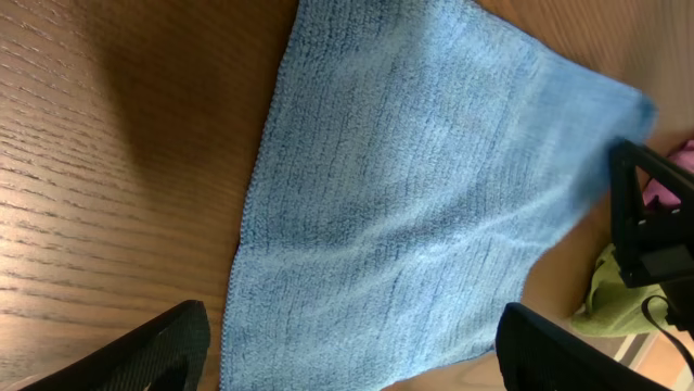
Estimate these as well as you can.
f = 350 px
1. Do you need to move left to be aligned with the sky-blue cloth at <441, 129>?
no
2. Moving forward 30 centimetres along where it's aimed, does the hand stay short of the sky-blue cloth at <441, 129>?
no
